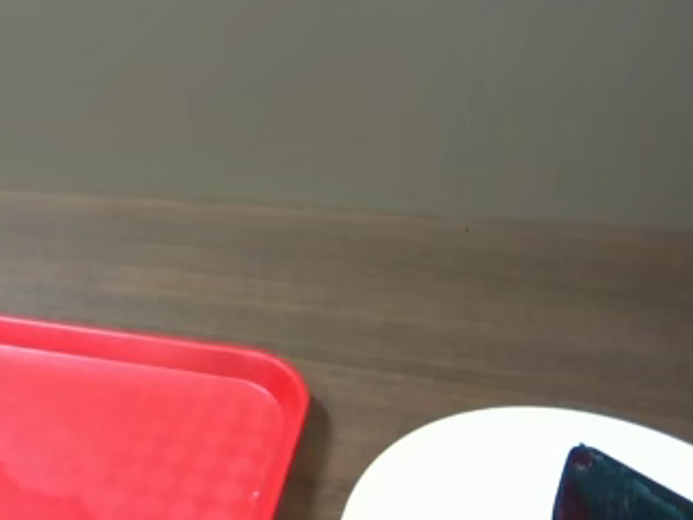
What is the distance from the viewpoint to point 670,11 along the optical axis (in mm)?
540

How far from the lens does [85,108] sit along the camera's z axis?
63.7 cm

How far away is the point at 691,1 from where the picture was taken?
1.757ft

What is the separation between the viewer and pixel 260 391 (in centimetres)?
40.8

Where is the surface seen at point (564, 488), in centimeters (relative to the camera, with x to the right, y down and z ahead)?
(2.8, 3.0, 10.2)

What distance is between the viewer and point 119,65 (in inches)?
24.09

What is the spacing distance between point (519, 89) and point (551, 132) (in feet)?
0.145

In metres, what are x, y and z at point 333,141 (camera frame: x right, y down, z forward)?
(-0.013, -0.104, 0.617)

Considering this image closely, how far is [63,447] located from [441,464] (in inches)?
7.60

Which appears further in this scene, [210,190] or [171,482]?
[210,190]

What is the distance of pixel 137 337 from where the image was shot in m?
0.428

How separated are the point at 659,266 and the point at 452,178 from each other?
0.549 ft

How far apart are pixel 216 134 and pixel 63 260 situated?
18.1cm

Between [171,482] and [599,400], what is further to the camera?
[599,400]

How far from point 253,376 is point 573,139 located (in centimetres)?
33.5

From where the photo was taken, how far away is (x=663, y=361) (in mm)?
449

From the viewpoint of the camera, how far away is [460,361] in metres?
0.444

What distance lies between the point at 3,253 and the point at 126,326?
0.177 meters

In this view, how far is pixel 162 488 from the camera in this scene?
0.340 metres

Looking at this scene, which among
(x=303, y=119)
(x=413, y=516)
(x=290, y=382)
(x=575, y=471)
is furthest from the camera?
(x=303, y=119)

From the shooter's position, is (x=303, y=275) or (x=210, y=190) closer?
(x=303, y=275)

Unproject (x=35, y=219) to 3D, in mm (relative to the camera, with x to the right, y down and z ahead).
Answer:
(-294, -38, 624)

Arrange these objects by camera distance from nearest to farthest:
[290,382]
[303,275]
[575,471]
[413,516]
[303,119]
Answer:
[575,471] → [413,516] → [290,382] → [303,275] → [303,119]
